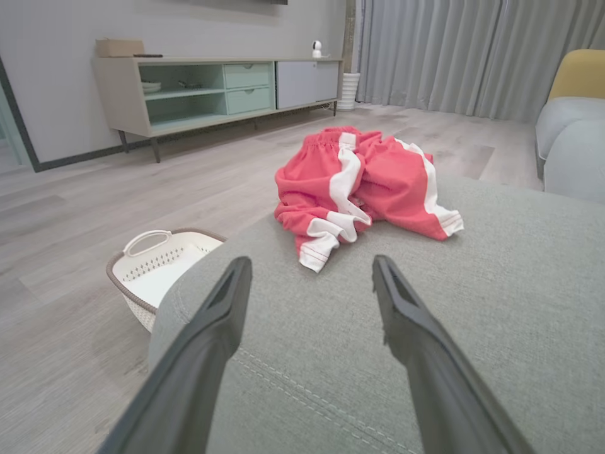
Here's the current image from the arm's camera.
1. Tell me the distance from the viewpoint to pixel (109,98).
Depth: 65.4in.
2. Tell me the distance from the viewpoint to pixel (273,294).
Depth: 10.6in.
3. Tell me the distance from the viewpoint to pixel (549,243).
Depth: 11.9in.
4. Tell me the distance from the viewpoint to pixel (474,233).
Depth: 12.8in.
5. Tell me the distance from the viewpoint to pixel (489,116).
Depth: 127.0in.
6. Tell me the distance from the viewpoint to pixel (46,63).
Depth: 57.8in.
